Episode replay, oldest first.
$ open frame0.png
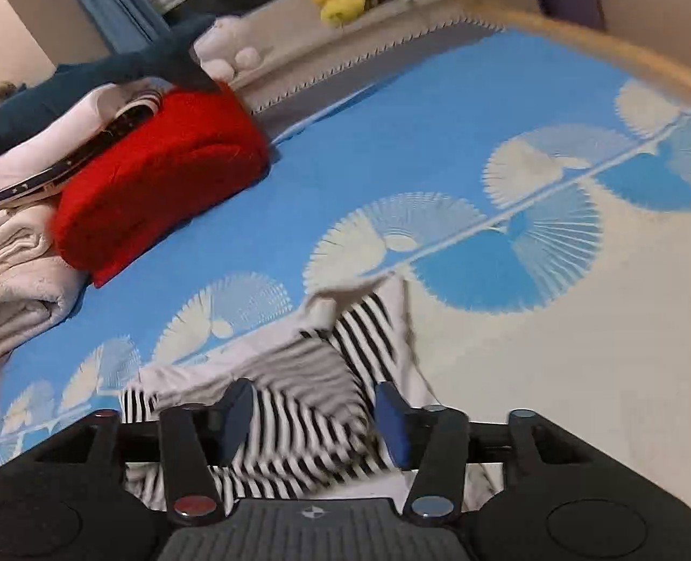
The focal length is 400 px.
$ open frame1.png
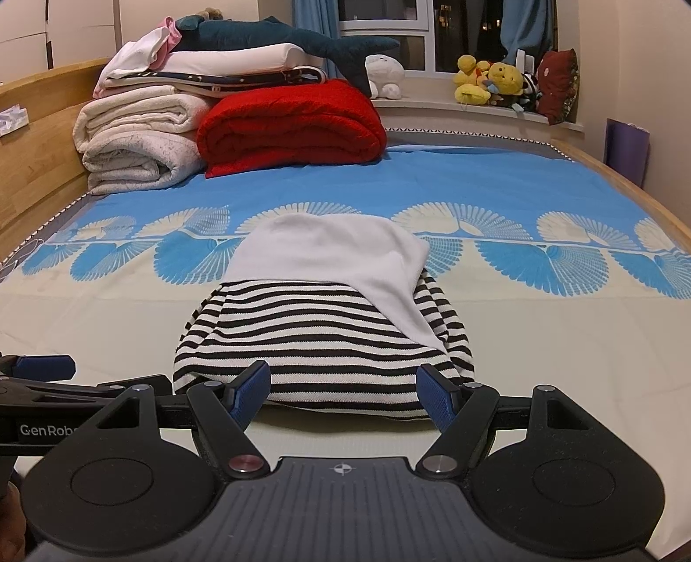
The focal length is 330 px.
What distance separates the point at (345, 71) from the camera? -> 37 inches
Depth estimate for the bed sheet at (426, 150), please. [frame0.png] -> 26 inches
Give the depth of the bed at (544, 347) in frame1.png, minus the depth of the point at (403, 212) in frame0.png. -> -10 inches
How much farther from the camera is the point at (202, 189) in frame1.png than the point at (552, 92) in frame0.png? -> 9 inches
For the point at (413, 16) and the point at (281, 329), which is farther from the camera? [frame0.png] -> The point at (413, 16)
